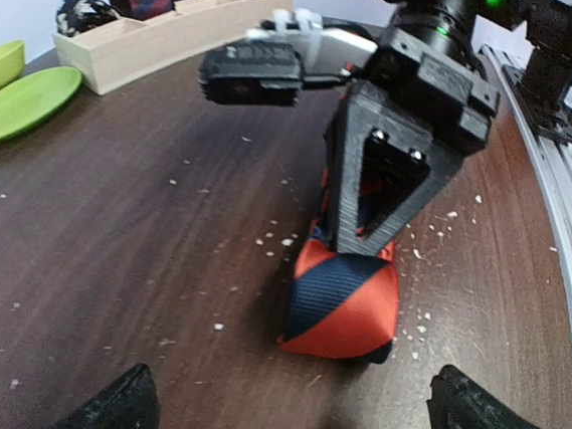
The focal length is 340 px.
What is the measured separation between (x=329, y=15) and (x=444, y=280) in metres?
0.572

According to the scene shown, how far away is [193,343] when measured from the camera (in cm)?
14.8

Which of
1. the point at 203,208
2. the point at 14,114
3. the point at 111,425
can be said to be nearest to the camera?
the point at 111,425

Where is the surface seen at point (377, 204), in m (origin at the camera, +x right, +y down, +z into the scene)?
(0.049, -0.005, 0.178)

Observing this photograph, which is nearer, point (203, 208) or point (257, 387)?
point (257, 387)

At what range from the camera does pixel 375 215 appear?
0.173 meters

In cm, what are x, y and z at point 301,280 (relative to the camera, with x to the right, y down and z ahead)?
(0.6, 2.5, 12.8)

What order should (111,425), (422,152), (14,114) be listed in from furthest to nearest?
1. (14,114)
2. (422,152)
3. (111,425)

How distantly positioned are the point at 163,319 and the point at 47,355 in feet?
0.223

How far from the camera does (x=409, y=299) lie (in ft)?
0.545

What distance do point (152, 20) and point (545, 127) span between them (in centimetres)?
49.3

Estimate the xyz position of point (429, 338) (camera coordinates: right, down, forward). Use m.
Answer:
(0.072, 0.062, 0.151)

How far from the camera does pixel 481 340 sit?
149mm

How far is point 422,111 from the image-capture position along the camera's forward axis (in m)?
0.146

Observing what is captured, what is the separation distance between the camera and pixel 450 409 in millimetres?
77

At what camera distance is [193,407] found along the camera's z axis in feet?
0.416

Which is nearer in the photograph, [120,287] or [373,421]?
[373,421]

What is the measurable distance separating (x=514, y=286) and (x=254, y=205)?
169mm

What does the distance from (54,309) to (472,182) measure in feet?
0.959

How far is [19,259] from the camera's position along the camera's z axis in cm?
17.1

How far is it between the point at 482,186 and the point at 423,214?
0.068 m

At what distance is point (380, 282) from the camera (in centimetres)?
12.4
